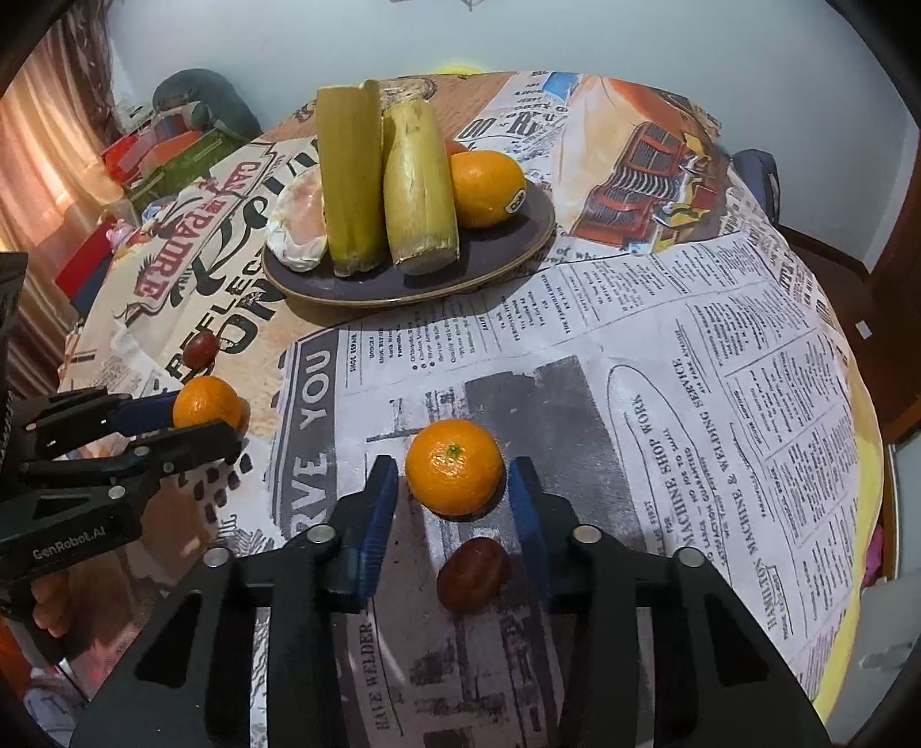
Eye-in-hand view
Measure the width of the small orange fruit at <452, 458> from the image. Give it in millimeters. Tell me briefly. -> Just about 32 millimeters.
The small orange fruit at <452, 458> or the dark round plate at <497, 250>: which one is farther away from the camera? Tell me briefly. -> I'd go with the dark round plate.
